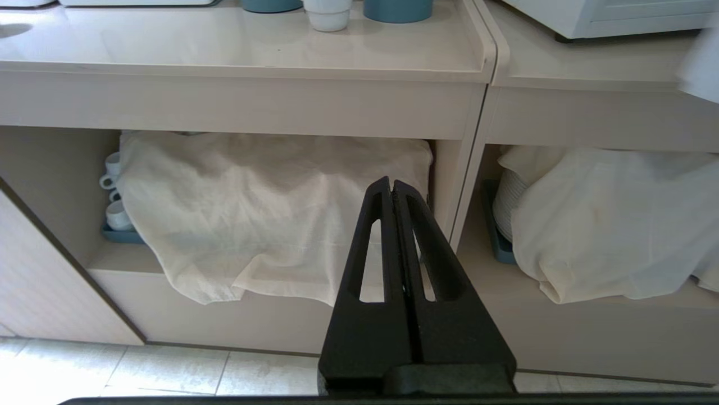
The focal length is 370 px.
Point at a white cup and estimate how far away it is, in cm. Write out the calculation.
Position in the image: (118, 220)
Edges: (110, 204), (123, 230)
Apparent span = sqrt((123 - 110)^2 + (230 - 204)^2) = 29 px
Physical span ≈ 7.0 cm
Depth = focal length * physical span / apparent span = 370 * 7.0 / 29 = 89.3 cm
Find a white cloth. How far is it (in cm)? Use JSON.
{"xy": [243, 201], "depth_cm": 76.7}
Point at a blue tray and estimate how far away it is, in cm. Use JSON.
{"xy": [503, 251], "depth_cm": 81.8}
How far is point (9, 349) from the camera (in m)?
1.110
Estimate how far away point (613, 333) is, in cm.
85.0
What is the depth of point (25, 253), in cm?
77.7
